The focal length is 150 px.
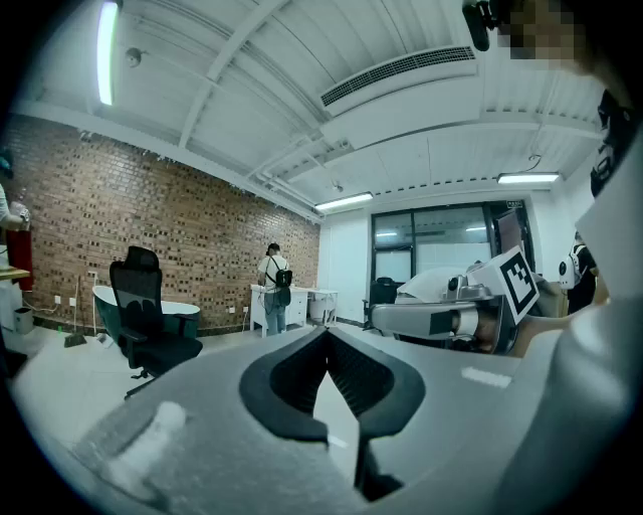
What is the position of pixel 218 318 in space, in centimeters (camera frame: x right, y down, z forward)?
(-160.2, 99.9, 193.2)

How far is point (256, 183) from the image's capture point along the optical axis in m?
2.483

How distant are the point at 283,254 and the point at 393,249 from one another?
2356mm

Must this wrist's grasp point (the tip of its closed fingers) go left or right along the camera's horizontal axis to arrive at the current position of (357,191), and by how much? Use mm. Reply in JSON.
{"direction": "right", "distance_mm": 707}

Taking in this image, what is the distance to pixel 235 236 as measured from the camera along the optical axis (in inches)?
88.20

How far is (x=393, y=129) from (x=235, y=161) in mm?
2445

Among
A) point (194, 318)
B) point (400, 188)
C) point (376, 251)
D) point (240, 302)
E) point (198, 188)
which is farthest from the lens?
point (376, 251)

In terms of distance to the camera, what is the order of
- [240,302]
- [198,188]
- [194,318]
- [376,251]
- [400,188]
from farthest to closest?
[376,251] → [400,188] → [240,302] → [198,188] → [194,318]

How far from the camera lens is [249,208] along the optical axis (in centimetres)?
244.7

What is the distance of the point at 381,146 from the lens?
5.193 ft

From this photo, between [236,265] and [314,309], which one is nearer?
[236,265]

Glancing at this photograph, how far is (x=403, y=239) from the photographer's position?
3069mm

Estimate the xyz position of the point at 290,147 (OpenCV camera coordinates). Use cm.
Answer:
(-42.5, -136.8, 170.9)

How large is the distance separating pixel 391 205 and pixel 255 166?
2.894m

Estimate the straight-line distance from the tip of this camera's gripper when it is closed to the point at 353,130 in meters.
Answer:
1.769

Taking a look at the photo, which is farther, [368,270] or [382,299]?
[368,270]

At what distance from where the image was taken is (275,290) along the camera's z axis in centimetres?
197.6

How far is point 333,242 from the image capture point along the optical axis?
12.451 feet

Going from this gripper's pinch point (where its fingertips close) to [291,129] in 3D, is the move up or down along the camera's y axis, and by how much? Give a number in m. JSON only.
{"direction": "up", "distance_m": 1.636}

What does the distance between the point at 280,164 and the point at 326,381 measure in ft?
10.306

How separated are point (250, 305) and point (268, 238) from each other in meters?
1.253

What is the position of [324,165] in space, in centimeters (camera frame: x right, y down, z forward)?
(0.4, -129.7, 206.4)

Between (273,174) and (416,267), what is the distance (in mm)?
3209

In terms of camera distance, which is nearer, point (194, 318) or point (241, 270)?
point (194, 318)

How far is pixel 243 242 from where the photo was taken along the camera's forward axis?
2.356m

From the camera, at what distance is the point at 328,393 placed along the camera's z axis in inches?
45.19

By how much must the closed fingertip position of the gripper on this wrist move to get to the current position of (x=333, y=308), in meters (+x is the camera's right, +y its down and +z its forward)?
(0.193, 1.138, 3.023)
